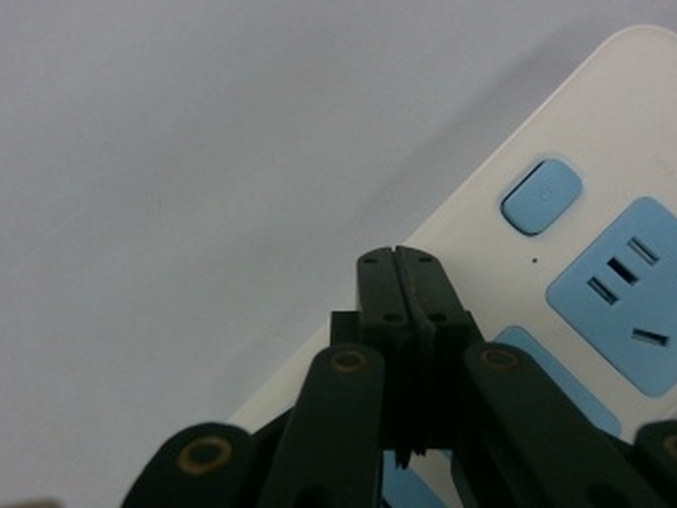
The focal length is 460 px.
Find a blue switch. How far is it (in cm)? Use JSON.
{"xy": [542, 195], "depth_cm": 10.8}
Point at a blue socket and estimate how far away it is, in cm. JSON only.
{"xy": [652, 293], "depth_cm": 10.4}
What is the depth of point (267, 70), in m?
0.154
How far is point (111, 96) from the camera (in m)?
0.162
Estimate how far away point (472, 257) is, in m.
0.110
